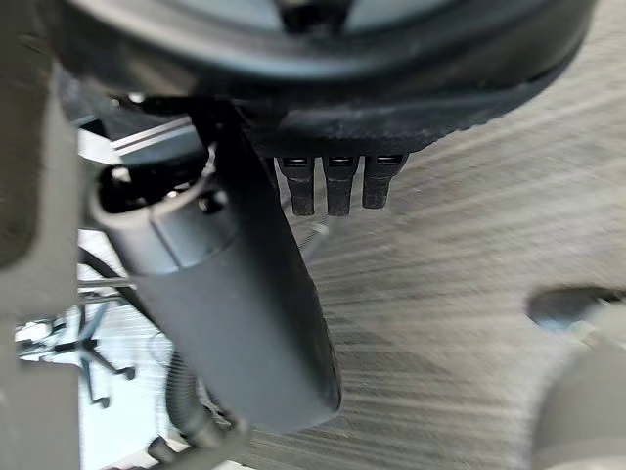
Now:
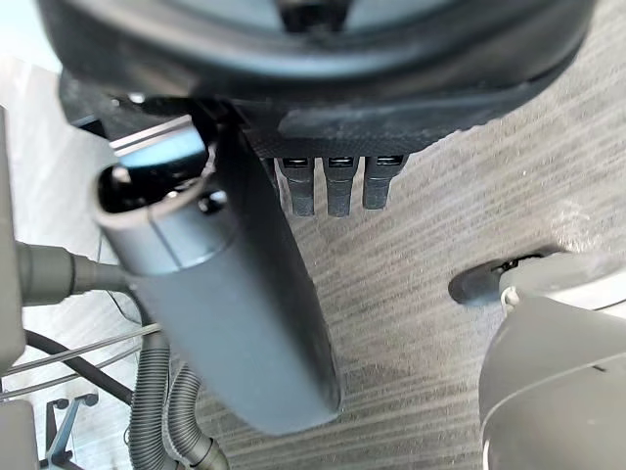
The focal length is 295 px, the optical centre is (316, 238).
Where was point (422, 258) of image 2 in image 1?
[505, 260]
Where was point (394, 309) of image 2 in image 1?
[451, 306]
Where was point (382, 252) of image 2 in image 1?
[457, 240]
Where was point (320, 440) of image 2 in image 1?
hidden
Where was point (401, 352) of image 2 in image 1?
[444, 349]
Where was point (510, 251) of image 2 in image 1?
[618, 281]
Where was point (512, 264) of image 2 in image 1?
[616, 297]
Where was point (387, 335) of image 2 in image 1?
[434, 329]
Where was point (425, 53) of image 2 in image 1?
on the gripper
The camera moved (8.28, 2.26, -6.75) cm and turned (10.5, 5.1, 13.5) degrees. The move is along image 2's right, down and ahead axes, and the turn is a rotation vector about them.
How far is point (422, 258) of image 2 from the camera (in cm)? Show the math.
In image 1: (505, 260)
Lens distortion: small
Corrected for the turn = (505, 260) rotated by (-10.5, -5.1, -13.5) degrees = (479, 272)
Shift in x = 479 - 422 = 57 px
Pixels from centre = 479 - 316 = 163 px
Depth = (focal length × move right - pixels from centre × move ahead) / shift = (295 × 8.28 - 163 × (-6.75)) / 57 = (2442.6 - (-1100.25)) / 57 = 3542.85 / 57 = 62.2 cm
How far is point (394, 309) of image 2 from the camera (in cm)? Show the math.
In image 1: (451, 306)
Lens distortion: small
Corrected for the turn = (451, 306) rotated by (-10.5, -5.1, -13.5) degrees = (445, 330)
Shift in x = 445 - 394 = 51 px
Pixels from centre = 445 - 316 = 129 px
Depth = (focal length × move right - pixels from centre × move ahead) / shift = (295 × 8.28 - 129 × (-6.75)) / 51 = (2442.6 - (-870.75)) / 51 = 3313.35 / 51 = 65.0 cm
